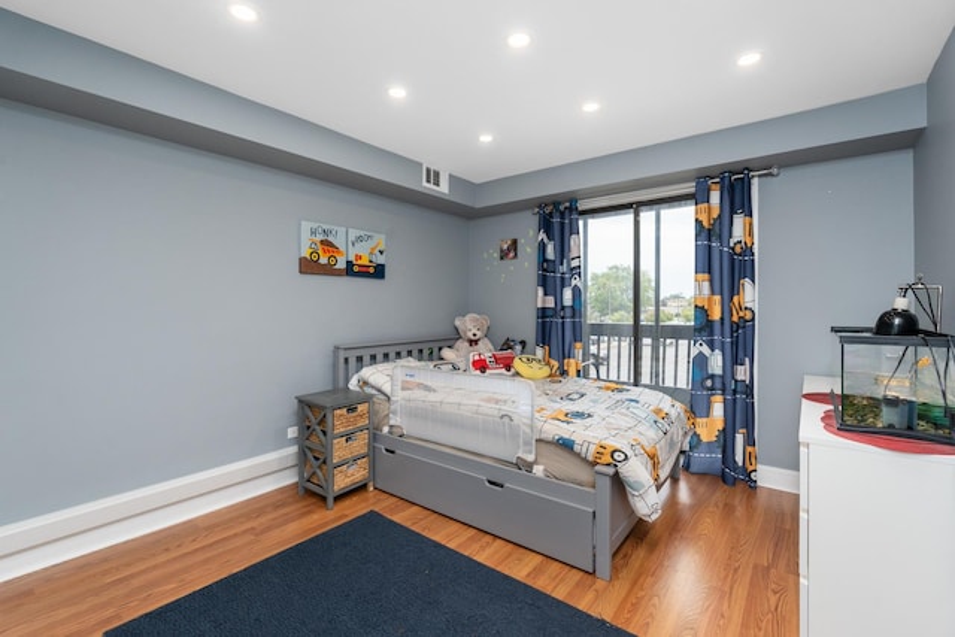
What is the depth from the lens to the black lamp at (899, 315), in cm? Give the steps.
Edge pixels: (873, 327), (919, 327)
True size parallel to the image plane ≈ 17.0 cm
Apparent size = 919 - 873 = 46 px
Focal length ≈ 420 px
Depth = focal length * true size / apparent size = 420 * 17.0 / 46 = 155.2 cm
